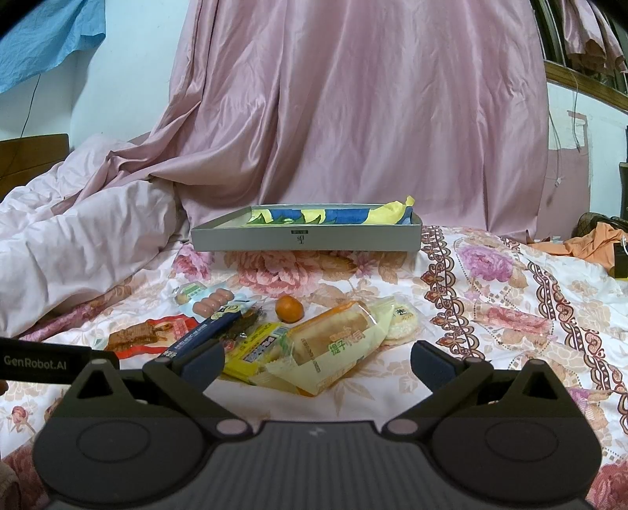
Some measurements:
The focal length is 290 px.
Question: Tell me how far it is between the bread bag at pixel (338, 341) and the pink curtain at pixel (353, 118). Answer in inches. Just the number.
Answer: 24.8

Question: Tell me how far it is between the point at (412, 308) and the point at (517, 260). Answer in inches. Just the number.
Answer: 7.6

Question: Tell me how far it is between the point at (515, 190) and the point at (309, 40). Answer in inches. Just the number.
Answer: 25.4

Question: Tell me how far it is between the point at (456, 306) and the point at (378, 381). Answer in inches. Just the number.
Answer: 6.8

Question: Checking: how far is the bread bag at pixel (338, 341) from my camera right now (inches)? Just the number.
Answer: 9.4

Question: depth of the pink curtain at pixel (353, 118)
Answer in inches. Just the number.
Answer: 26.3

Question: Camera-wise, the point at (309, 40) or the point at (517, 260), which is closer?
Answer: point at (517, 260)

Question: Is it more than 20 inches from the camera to the point at (515, 190)? Answer yes or no.
Answer: Yes

